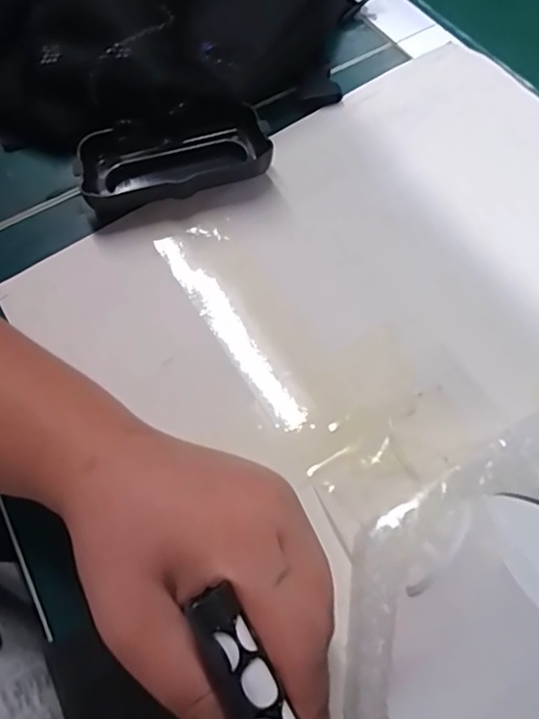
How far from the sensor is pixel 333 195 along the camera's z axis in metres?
0.326

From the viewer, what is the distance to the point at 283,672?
0.562 feet

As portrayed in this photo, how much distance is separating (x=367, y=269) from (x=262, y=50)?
150mm

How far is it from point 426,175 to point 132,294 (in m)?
0.189

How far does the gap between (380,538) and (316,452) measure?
0.054 meters

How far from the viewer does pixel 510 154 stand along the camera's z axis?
33.7 centimetres

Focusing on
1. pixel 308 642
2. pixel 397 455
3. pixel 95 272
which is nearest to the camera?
pixel 308 642

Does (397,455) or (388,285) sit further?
(388,285)

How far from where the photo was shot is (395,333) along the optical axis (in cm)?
29.8

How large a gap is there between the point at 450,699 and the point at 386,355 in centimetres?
16.7

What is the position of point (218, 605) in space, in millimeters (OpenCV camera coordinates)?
(-15, 65, 167)

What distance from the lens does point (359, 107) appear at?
346 millimetres

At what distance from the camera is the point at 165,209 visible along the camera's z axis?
1.036ft

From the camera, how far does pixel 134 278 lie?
30.6 centimetres

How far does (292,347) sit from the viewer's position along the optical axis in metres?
0.296

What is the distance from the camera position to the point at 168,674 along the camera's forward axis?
0.182 m

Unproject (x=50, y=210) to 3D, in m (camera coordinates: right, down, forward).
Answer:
(-0.133, -0.091, 0.319)

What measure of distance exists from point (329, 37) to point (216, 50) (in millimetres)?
86

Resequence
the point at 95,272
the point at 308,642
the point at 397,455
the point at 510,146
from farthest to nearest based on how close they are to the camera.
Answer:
1. the point at 510,146
2. the point at 95,272
3. the point at 397,455
4. the point at 308,642

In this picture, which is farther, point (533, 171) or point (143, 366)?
point (533, 171)

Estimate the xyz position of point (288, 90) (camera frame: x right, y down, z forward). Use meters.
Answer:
(0.013, -0.183, 0.352)

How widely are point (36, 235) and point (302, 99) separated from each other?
7.51 inches

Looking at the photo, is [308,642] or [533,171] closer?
[308,642]
